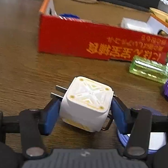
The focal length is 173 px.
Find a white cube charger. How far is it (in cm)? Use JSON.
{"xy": [87, 103], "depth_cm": 13.6}
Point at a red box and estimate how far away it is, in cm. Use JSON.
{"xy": [110, 46], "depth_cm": 30.1}
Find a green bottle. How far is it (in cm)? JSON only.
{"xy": [150, 69], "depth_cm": 28.2}
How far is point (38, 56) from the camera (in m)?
0.286
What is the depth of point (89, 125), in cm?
14.0
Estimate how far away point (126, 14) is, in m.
0.504
